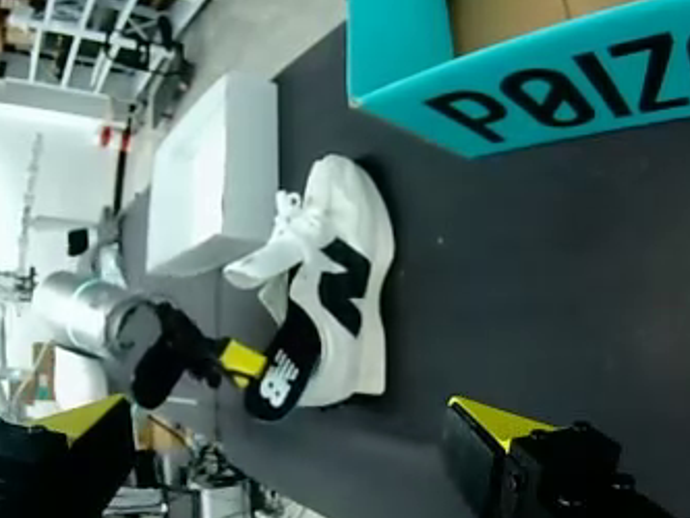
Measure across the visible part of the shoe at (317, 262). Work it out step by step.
Real span ≈ 24.0 cm
Opposite edges: (280, 196), (384, 379)
Apparent span = √((384 − 280)² + (379 − 196)²) = 210 px
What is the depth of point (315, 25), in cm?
204.2
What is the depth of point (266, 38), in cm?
246.0
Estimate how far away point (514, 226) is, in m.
0.358
